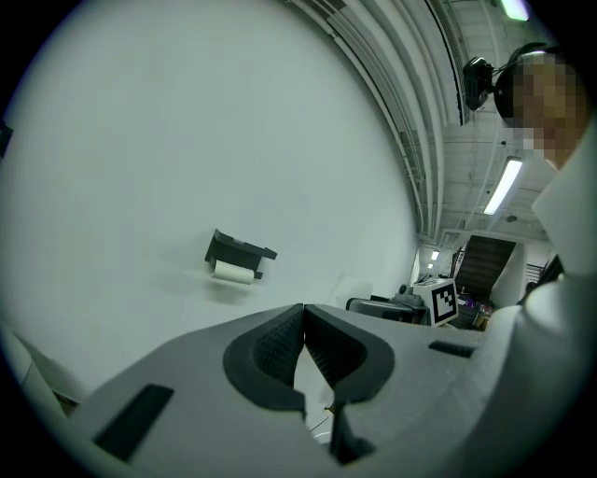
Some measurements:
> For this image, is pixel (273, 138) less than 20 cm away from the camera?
Nope.
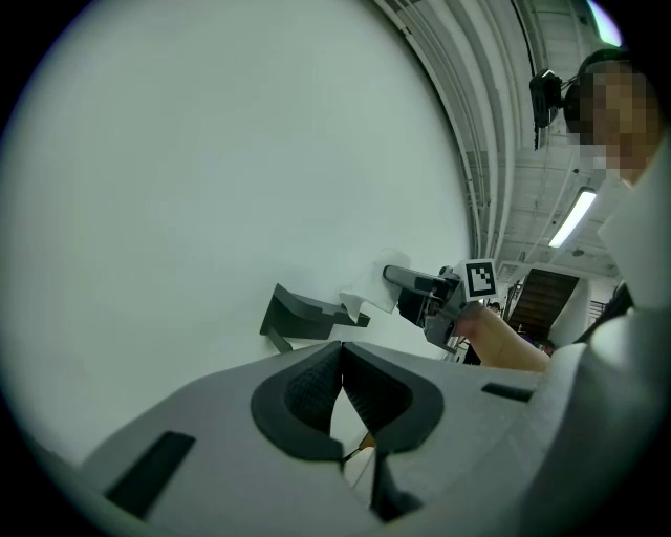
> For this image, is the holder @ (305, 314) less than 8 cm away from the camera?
Nope.
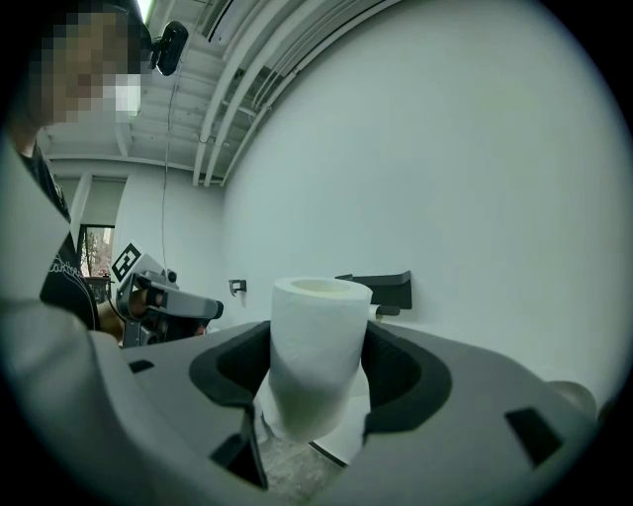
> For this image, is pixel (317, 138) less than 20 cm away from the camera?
Nope.
